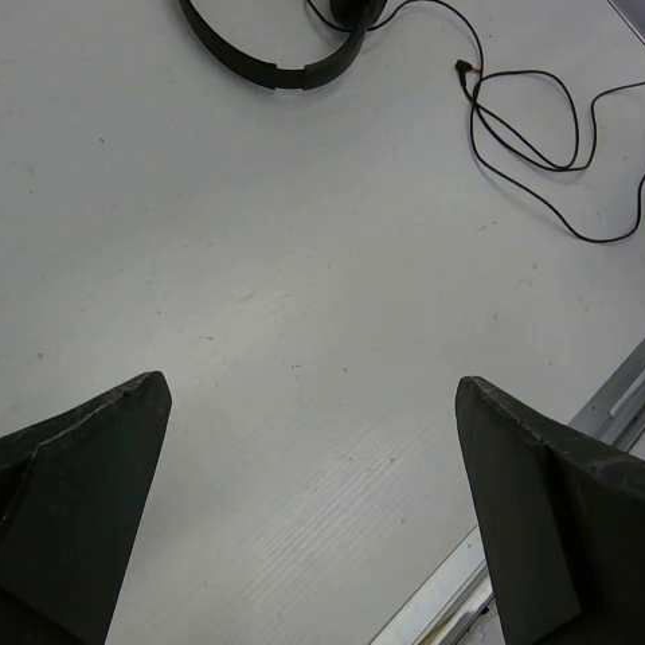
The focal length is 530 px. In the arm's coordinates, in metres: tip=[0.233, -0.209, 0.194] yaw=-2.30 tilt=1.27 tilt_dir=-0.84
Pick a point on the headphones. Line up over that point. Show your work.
Headphones: at (255, 67)
Spot straight below the gripper: (220, 458)
Error right in the image ≈ 0.000 m
Error up in the image ≈ 0.270 m
Image right, in the arm's axes = (cos(yaw), sin(yaw)) = (cos(-2.30), sin(-2.30)) = (-0.666, -0.746)
Image up, in the arm's axes = (-sin(yaw), cos(yaw)) = (0.746, -0.666)
Move = error right * image right + error up * image up = 0.000 * (-0.666, -0.746) + 0.270 * (0.746, -0.666) = (0.201, -0.180) m
New position = tip + move = (0.233, -0.209) + (0.201, -0.180) = (0.434, -0.389) m
Distance to move = sqrt(0.201^2 + (-0.180)^2) = 0.270 m
Lined up before the move (within 0.02 m)? 0.270 >= 0.02, so no
